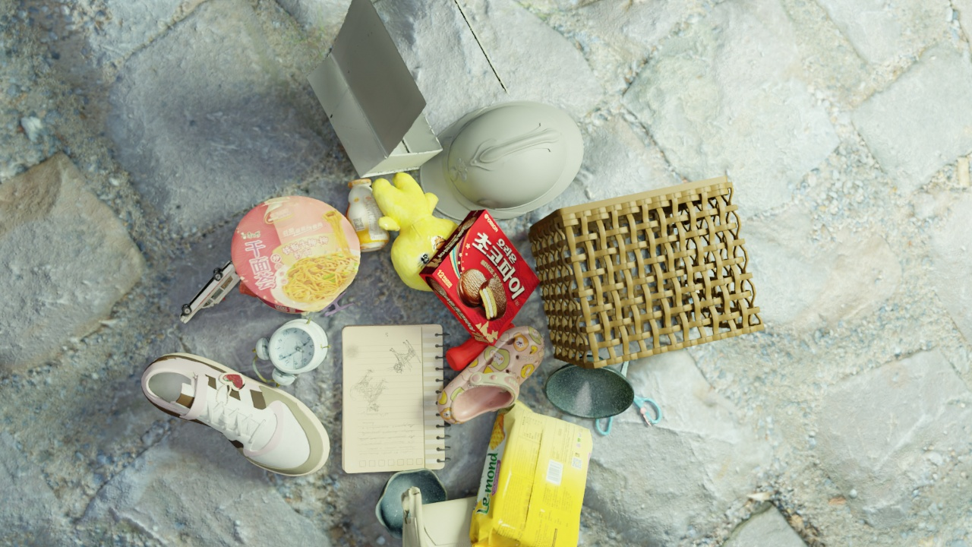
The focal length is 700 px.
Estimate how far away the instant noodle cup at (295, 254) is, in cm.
102.2
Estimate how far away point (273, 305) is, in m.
1.03
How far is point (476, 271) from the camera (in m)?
1.02
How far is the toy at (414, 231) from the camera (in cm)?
105.3
